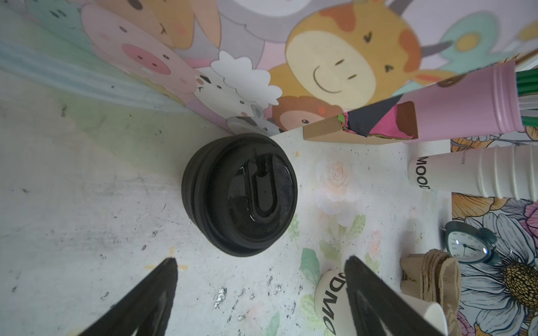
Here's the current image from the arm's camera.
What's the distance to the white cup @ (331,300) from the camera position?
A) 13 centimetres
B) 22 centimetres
B)
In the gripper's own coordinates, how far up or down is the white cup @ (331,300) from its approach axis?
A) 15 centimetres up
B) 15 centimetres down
B)
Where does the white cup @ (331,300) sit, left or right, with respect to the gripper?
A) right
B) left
A)
